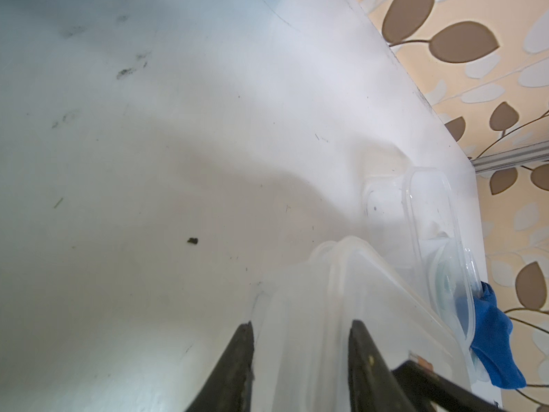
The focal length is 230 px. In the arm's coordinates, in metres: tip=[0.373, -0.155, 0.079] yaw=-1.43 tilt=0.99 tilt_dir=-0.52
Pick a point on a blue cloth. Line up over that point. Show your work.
Blue cloth: at (490, 346)
Where the gripper would land: (227, 313)
Offset right in the picture ≈ 0.438 m
Offset up in the picture ≈ -0.092 m
Picture right, in the arm's axes = (cos(yaw), sin(yaw)) = (cos(-1.43), sin(-1.43)) = (0.140, -0.990)
Picture up, in the arm's axes = (-sin(yaw), cos(yaw)) = (0.990, 0.140)
Move = offset right × picture right + offset up × picture up = 0.438 × (0.140, -0.990) + (-0.092) × (0.990, 0.140) = (-0.030, -0.447) m
Target = tip + move = (0.373, -0.155) + (-0.030, -0.447) = (0.343, -0.602) m
Length of the move = √((-0.030)² + (-0.447)²) = 0.448 m
Lined up before moving (within 0.02 m)? 0.448 ≥ 0.02, so no
